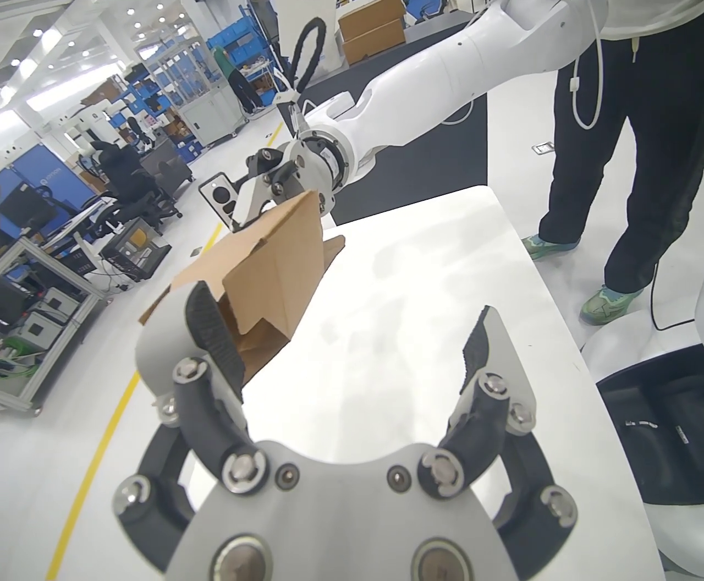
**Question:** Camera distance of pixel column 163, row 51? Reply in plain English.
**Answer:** I'd say 4.524 m.

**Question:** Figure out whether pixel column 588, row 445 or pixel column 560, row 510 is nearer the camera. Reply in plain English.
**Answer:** Pixel column 560, row 510 is in front.

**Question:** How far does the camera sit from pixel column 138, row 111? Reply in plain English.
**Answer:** Pixel column 138, row 111 sits about 5.307 m away.

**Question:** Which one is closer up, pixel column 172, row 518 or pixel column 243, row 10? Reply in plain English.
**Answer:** Should be pixel column 172, row 518.

